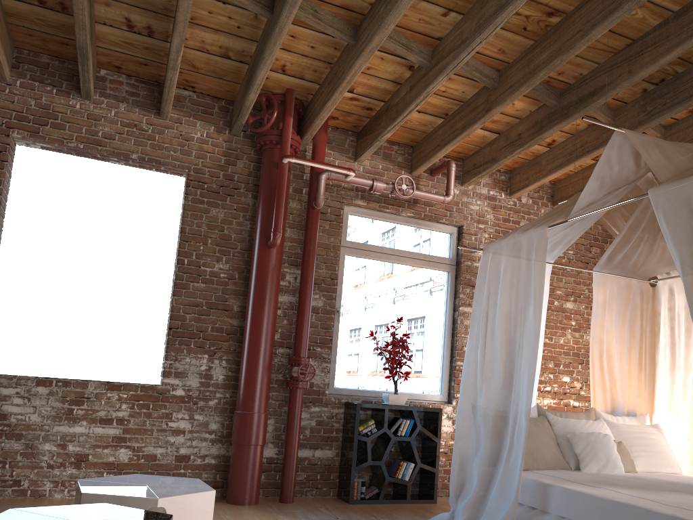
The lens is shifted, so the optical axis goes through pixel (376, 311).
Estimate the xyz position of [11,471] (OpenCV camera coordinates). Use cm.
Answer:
(-265, 116, 434)

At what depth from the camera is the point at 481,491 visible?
13.3 ft

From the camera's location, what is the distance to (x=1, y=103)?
14.9 feet

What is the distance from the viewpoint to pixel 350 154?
5647 mm

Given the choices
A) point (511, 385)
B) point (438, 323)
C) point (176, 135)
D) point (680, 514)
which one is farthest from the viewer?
point (438, 323)

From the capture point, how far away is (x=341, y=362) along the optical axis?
552cm

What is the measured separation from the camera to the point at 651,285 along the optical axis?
23.1 ft

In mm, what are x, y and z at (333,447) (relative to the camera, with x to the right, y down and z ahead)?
(-372, 1209, 5329)

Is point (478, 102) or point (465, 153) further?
point (465, 153)

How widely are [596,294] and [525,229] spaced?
4.13ft

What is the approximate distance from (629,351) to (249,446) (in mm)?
3298

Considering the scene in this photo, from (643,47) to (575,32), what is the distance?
1.95 feet

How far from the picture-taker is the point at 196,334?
494 centimetres

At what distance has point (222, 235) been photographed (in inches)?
201

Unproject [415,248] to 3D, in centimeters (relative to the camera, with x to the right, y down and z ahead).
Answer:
(38, -62, 593)

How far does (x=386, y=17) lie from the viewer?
3633 millimetres

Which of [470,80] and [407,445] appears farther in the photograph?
[407,445]

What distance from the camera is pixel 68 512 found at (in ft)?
6.60

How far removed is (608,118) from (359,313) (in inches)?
107

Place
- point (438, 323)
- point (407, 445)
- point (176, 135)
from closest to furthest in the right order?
point (176, 135) → point (407, 445) → point (438, 323)

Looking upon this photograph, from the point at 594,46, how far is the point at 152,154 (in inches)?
138

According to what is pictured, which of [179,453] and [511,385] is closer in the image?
[511,385]

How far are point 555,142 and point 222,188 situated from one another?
311cm
